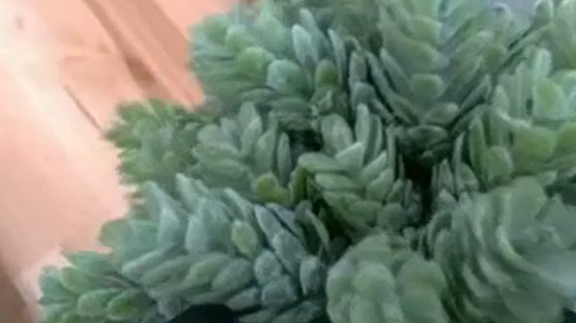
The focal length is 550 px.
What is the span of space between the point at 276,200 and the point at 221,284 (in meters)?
0.017

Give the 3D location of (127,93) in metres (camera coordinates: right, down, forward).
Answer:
(-0.066, -0.028, 0.235)

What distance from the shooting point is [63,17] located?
0.244m

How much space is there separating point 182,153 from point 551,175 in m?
0.066

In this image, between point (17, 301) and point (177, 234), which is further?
point (17, 301)

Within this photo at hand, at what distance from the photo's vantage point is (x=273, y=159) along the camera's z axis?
0.305ft

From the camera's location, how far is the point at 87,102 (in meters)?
0.235

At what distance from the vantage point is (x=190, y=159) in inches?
4.16

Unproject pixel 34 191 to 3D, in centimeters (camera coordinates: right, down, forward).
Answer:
(-10.2, 1.3, 22.9)

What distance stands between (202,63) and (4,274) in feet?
0.539

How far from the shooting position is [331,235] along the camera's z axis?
0.092m

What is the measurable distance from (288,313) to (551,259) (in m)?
0.042

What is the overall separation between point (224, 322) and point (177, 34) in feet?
0.586

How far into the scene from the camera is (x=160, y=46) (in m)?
0.238

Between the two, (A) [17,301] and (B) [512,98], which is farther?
(A) [17,301]

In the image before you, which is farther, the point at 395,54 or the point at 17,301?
the point at 17,301

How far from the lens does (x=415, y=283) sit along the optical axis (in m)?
0.082

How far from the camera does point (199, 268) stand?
91 mm

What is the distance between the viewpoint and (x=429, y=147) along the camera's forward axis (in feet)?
0.308

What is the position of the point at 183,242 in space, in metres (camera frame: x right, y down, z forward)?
(-0.017, 0.014, 0.093)

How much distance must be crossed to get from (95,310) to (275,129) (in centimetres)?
5.0
